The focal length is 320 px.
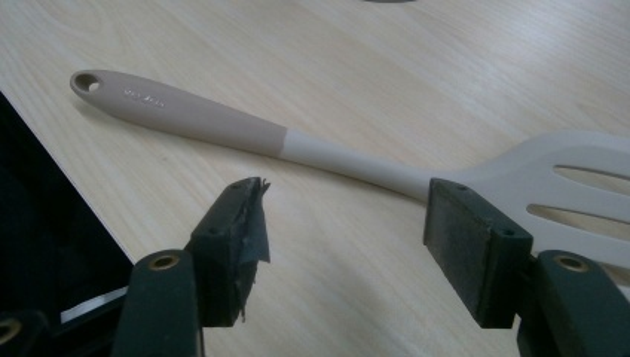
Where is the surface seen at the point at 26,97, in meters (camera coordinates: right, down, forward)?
(-0.160, -0.045, 0.178)

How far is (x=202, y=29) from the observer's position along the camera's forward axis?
0.22 m

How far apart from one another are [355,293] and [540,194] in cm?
10.2

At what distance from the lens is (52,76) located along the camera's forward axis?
187mm

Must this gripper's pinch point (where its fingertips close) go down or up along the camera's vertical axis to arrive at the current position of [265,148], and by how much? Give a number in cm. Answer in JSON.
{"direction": "up", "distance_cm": 2.2}

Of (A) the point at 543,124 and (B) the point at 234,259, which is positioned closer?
(B) the point at 234,259

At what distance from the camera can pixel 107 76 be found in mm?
166

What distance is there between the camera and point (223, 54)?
0.21m

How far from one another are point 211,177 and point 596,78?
0.27m

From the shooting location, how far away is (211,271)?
69 millimetres

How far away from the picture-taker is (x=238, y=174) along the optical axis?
0.535ft

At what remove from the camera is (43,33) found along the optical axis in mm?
206

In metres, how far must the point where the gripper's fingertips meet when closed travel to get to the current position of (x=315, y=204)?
0.05

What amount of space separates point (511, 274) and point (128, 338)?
7.4cm

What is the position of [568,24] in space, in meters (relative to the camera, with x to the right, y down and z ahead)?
(0.207, -0.125, 0.261)

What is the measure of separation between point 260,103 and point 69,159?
102mm

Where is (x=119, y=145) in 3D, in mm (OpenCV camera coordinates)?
(-101, -17, 167)

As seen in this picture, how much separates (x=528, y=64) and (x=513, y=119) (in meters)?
0.06

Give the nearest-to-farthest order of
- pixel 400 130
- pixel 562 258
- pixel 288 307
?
1. pixel 562 258
2. pixel 288 307
3. pixel 400 130

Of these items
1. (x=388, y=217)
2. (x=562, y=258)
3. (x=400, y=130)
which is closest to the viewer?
(x=562, y=258)

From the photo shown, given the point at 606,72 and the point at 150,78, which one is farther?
the point at 606,72

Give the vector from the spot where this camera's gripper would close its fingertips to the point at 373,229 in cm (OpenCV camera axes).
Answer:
(1.9, 1.8, 4.1)

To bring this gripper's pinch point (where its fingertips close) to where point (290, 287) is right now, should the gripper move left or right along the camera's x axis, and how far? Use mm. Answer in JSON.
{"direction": "left", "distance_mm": 19}

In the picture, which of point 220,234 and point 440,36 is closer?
point 220,234

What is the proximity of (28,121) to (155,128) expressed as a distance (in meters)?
0.07

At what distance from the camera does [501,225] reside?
0.236 ft

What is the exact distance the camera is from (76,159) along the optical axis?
16.0 cm
